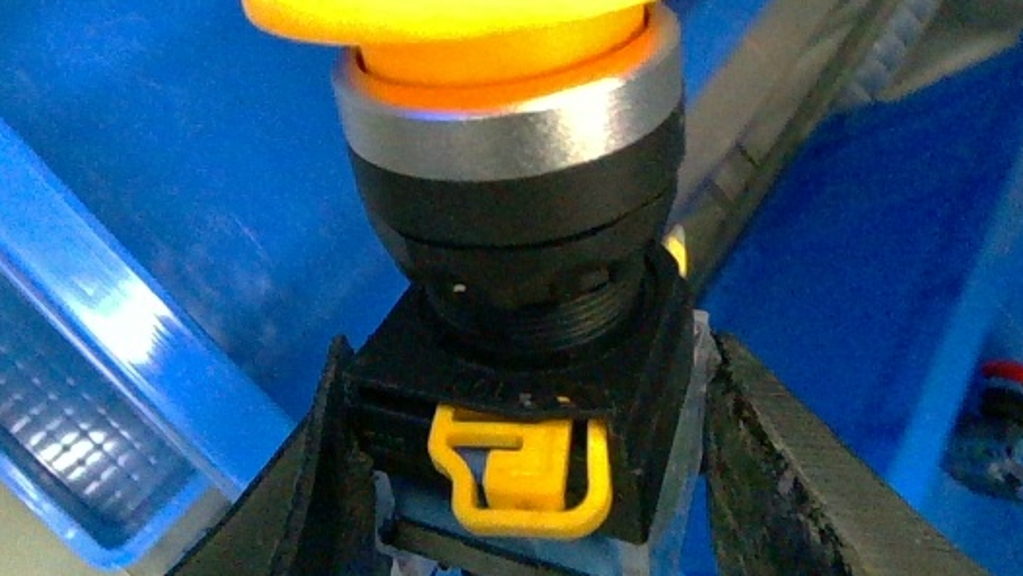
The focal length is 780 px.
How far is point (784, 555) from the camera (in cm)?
7.1
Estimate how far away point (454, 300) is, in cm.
7.6
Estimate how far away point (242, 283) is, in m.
0.342
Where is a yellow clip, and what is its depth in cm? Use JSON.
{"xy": [529, 452], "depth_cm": 7.2}
